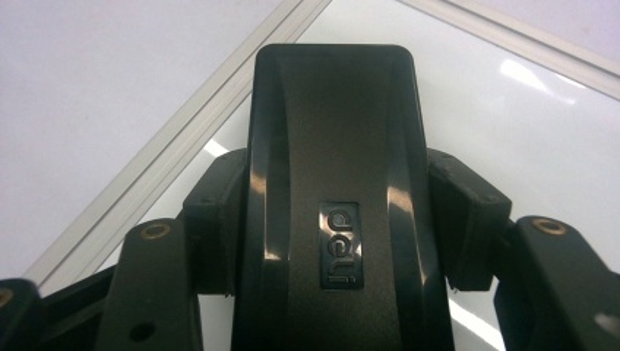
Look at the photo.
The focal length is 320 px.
- black eraser block position in the image: 334,183
- pixel 38,70 or pixel 288,155 farther away: pixel 38,70
